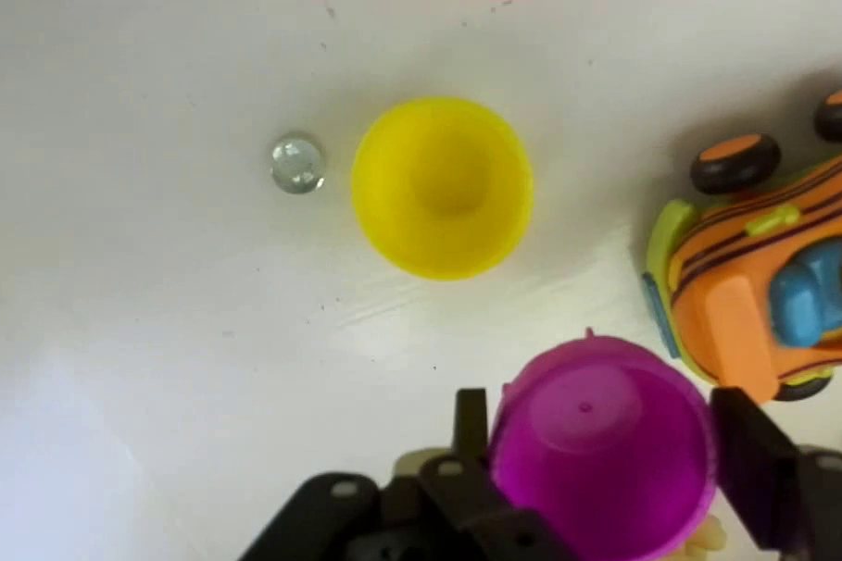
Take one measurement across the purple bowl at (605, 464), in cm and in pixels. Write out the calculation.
True span ≈ 6.0 cm
Opposite edges: (519, 372), (697, 523)
Span in pixels = sqrt((697 - 519)^2 + (523 - 372)^2) = 233 px
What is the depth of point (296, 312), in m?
0.283
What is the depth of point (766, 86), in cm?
23.9
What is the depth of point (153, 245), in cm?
27.3
